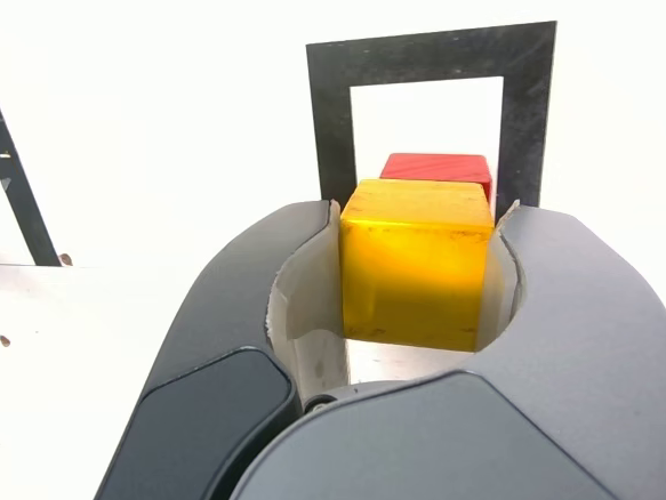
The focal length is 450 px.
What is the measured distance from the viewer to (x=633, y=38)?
0.520 ft

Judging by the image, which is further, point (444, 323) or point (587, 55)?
point (587, 55)

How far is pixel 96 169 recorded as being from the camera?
9.26 inches

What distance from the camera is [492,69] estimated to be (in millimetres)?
173

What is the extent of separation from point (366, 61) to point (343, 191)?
0.057 metres

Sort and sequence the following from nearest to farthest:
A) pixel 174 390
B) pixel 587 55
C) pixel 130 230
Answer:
pixel 174 390 < pixel 587 55 < pixel 130 230

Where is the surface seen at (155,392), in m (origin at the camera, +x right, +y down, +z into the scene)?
(-0.028, 0.022, 0.070)

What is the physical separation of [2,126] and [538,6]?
264 mm

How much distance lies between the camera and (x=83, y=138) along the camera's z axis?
9.01 inches

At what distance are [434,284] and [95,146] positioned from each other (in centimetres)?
20.0

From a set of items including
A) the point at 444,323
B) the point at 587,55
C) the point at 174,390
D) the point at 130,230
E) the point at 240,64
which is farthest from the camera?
the point at 130,230

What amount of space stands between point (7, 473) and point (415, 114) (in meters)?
0.456

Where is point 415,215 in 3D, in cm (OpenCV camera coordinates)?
(2.0, -0.9, 11.0)

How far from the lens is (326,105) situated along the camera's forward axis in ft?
0.636

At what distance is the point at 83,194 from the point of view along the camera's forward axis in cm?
24.4

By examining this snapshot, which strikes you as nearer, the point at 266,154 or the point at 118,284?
the point at 266,154

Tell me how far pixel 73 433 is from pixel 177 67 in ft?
0.968

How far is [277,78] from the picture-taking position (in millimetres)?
194

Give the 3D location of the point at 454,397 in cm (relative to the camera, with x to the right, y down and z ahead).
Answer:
(1.6, 2.0, 5.9)

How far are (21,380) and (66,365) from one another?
0.052m

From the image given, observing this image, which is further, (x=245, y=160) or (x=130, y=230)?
(x=130, y=230)

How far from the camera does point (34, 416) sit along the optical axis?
0.345 metres

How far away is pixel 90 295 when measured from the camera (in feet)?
0.903
